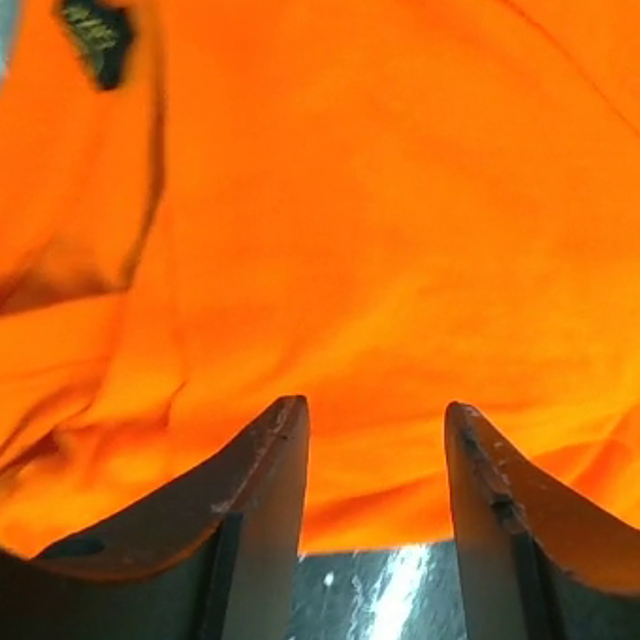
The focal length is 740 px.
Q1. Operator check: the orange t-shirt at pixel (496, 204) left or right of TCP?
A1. right

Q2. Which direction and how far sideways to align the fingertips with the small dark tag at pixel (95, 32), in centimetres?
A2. left by 5.8 cm

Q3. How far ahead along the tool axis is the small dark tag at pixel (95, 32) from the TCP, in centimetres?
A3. 6.0 cm

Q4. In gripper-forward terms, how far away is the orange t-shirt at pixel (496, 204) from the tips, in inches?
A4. 2.6 in

